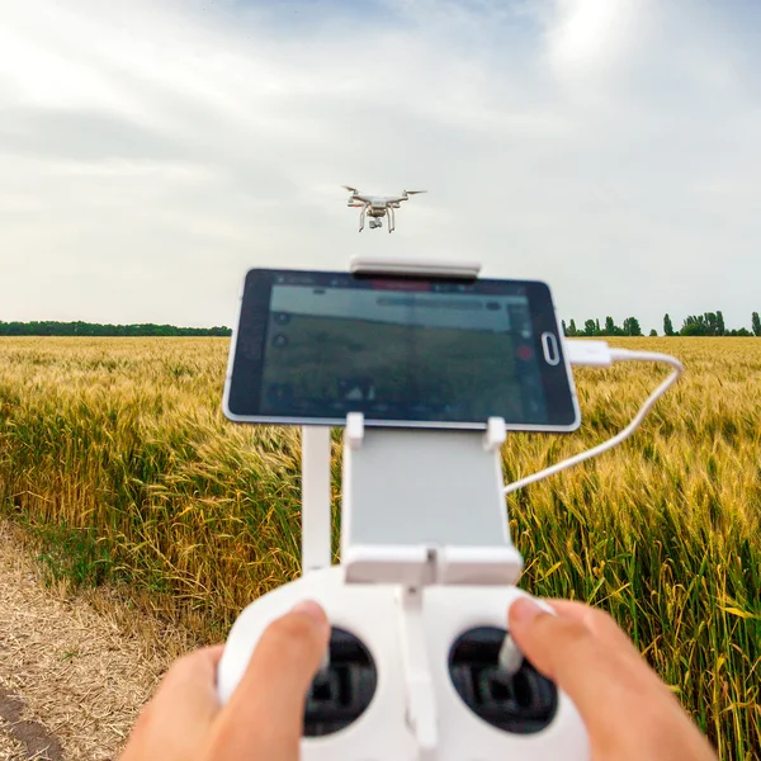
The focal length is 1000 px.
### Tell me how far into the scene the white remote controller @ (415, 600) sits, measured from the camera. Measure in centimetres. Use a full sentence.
Looking through the camera, the white remote controller @ (415, 600) is about 45.1 centimeters away.

